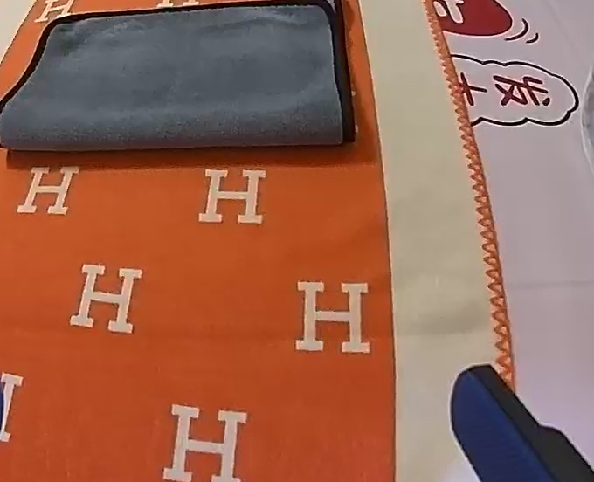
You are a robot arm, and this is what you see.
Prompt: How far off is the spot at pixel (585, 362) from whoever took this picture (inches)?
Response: around 12.2 inches

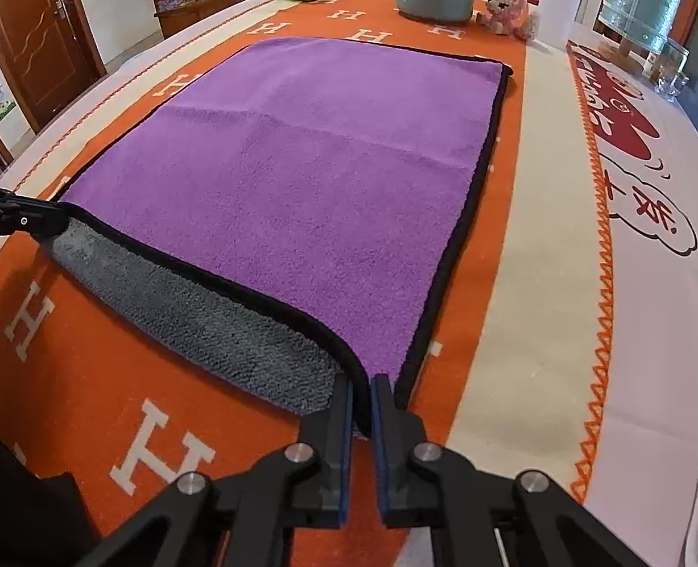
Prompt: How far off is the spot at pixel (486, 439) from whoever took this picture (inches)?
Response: around 5.1 inches

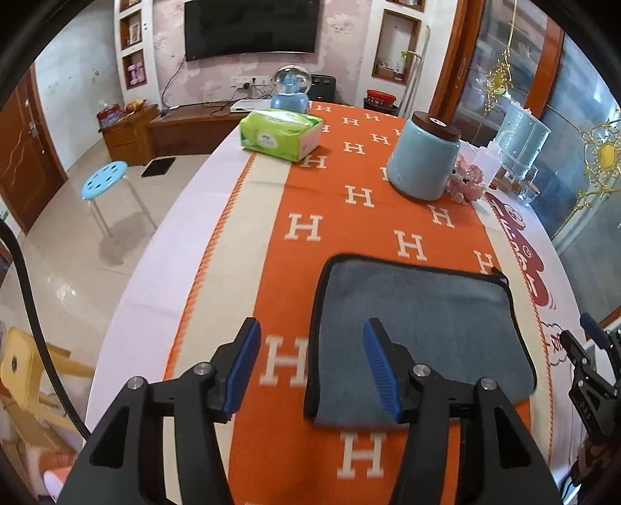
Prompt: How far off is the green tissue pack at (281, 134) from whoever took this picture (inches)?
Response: around 14.8 inches

